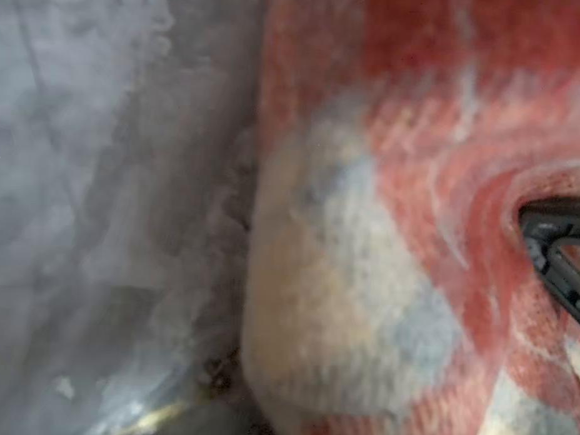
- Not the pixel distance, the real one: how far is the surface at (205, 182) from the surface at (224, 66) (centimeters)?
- 2.0 centimeters.
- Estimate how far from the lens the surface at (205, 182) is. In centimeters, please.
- 8.0 centimeters.
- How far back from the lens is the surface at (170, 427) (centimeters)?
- 7.9 centimeters.
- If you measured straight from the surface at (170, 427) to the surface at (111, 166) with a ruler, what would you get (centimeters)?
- 4.2 centimeters.
